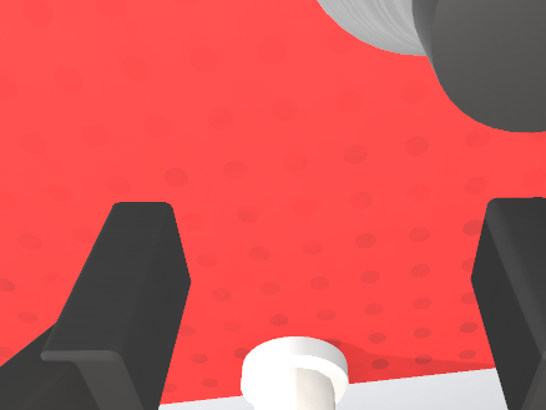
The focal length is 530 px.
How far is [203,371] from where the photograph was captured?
473 millimetres

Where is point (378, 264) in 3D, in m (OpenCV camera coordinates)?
(0.077, 0.043, 0.381)

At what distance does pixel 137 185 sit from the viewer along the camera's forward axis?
0.340 m

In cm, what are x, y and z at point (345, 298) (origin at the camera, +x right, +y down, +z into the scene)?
(5.7, 7.1, 40.6)

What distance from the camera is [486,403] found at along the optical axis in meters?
2.043

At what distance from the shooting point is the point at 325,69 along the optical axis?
0.282 metres

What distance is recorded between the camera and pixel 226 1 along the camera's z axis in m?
0.260

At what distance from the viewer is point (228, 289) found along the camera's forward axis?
40.3 centimetres

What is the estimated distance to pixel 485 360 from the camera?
455 mm

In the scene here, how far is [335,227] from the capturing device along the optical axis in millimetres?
358

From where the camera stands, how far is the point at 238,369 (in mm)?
470
